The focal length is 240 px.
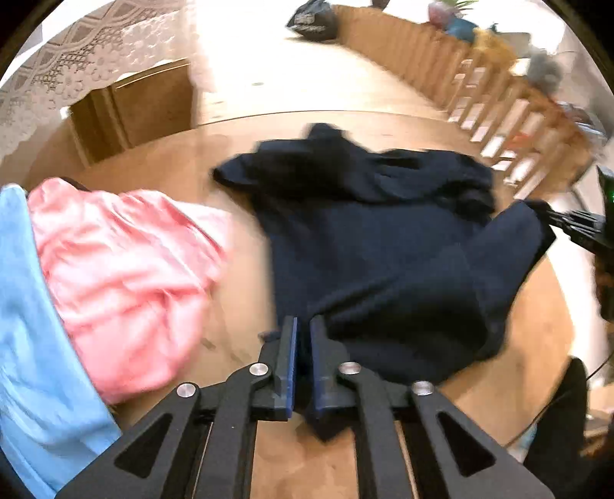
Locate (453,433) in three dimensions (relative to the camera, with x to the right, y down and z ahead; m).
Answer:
(0.045, 0.052, 0.045)

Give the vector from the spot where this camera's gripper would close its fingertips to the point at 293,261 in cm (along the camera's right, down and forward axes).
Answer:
(-1.2, -3.3, 13.7)

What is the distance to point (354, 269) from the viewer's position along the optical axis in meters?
0.25

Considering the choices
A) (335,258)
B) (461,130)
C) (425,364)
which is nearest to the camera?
(425,364)

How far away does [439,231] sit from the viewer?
286 millimetres

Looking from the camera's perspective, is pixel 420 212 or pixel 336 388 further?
pixel 420 212

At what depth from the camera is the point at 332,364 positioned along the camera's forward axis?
8.2cm

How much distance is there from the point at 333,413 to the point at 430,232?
0.29 meters

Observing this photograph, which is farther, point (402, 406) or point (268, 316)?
point (268, 316)

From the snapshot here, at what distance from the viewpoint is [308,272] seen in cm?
26.0

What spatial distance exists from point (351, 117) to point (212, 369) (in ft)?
1.77

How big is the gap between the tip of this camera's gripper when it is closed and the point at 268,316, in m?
0.12

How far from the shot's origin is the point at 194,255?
0.24 metres

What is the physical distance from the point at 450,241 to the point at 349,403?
294 millimetres

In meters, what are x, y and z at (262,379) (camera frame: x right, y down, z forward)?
(-0.014, 0.040, 0.071)

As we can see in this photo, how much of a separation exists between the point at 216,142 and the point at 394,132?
0.38 meters

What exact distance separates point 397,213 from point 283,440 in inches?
12.02

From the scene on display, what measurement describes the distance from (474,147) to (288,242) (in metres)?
0.61

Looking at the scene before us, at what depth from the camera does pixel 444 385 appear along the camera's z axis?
0.21 metres

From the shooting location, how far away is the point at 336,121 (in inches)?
17.29

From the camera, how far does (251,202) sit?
0.30 m

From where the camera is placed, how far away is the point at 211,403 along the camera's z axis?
0.06 meters

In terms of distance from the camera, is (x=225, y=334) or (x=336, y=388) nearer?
(x=336, y=388)

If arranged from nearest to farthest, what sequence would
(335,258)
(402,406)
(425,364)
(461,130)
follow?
(402,406) < (425,364) < (335,258) < (461,130)

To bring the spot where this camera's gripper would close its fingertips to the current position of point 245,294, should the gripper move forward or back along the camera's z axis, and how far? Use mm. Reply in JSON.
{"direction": "forward", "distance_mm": 121}

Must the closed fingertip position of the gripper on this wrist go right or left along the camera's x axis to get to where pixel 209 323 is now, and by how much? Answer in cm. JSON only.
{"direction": "left", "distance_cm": 10.1}

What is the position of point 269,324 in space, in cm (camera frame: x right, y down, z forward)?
(-3.6, 6.8, 23.8)
